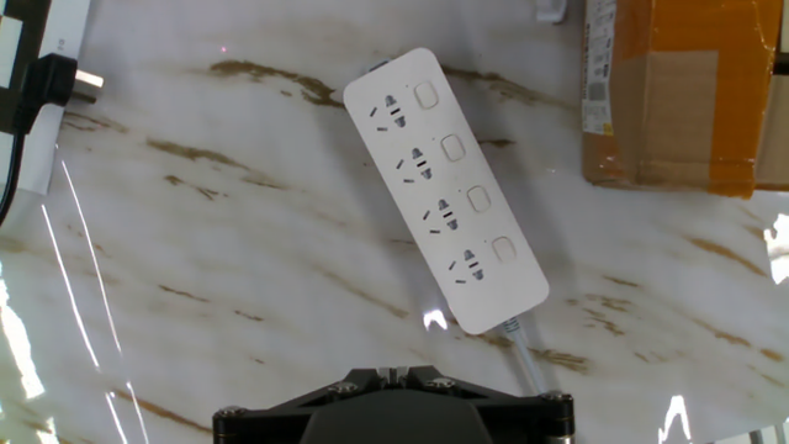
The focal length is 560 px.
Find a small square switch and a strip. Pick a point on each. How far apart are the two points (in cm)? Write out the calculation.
Small square switch: pixel (453, 149), depth ≈ 40.2 cm
Strip: pixel (446, 189), depth ≈ 40.8 cm
Difference in the image plane ≈ 2.8 cm
Depth difference = 40.8 - 40.2 = 0.6 cm
Total distance = √(difference in the image plane² + depth difference²) = √(2.8² + 0.6²) = 2.9 cm
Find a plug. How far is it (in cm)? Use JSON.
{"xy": [56, 75], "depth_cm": 39.1}
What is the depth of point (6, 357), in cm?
44.7
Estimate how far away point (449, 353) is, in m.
0.45
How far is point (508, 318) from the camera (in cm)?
41.8
